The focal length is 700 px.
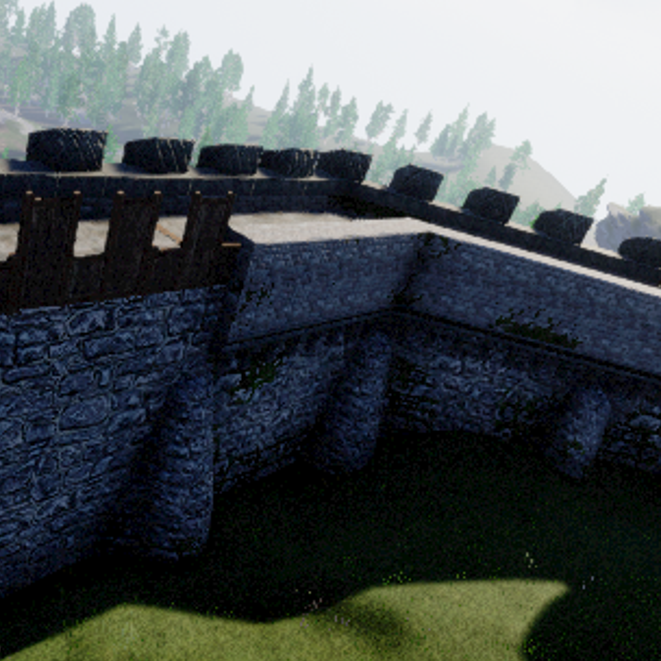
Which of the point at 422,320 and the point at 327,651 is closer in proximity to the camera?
the point at 327,651

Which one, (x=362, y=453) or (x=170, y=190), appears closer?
(x=170, y=190)

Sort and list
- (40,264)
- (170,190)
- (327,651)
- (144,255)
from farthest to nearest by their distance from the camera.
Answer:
(170,190) > (327,651) > (144,255) > (40,264)

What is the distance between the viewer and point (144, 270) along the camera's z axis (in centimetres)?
1407

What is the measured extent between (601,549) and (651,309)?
801 cm

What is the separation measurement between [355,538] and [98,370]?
10.0m

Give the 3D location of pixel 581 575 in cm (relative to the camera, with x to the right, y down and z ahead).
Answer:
(715, 717, 2085)

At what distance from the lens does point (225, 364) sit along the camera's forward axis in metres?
17.9

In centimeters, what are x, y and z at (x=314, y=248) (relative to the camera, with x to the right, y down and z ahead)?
(-51, -200, 1792)

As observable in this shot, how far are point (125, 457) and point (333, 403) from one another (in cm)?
900

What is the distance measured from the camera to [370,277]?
21.0m

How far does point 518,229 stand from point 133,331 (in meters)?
17.0

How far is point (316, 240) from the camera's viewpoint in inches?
701

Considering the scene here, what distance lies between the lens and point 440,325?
2404cm

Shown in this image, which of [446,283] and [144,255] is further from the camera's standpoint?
[446,283]

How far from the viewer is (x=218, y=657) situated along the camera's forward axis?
15.4 metres

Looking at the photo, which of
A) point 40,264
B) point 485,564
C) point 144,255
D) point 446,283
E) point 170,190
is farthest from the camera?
point 446,283

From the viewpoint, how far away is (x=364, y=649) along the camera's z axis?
16.5 metres

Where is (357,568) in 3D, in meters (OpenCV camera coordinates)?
(0.69, 6.66, 19.16)

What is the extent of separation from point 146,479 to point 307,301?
638cm

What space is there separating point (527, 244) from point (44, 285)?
19738 mm

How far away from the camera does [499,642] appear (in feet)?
55.8

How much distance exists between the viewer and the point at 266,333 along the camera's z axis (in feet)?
59.0
